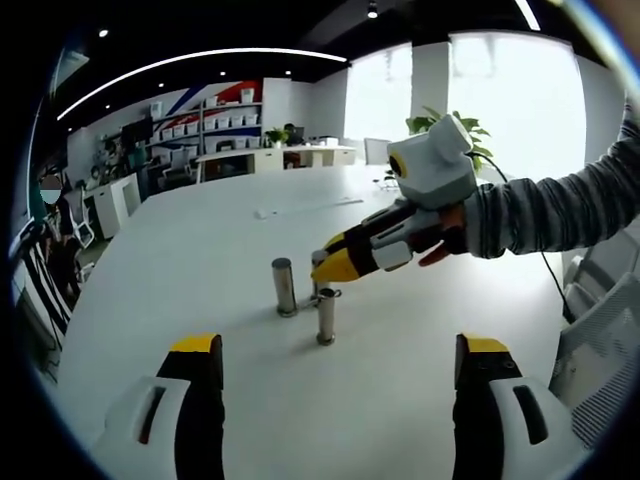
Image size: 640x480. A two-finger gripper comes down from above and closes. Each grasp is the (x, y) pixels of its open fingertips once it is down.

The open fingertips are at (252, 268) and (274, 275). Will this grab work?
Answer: No

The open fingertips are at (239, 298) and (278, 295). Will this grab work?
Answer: No

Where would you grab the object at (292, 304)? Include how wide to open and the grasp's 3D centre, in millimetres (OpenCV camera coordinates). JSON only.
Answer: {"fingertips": [[264, 289], [303, 285]], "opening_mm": 41, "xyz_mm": [-52, 45, 215]}

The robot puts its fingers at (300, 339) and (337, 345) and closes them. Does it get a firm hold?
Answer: No

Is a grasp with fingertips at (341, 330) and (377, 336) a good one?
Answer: No

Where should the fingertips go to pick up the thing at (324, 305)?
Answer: [[310, 298], [344, 339]]

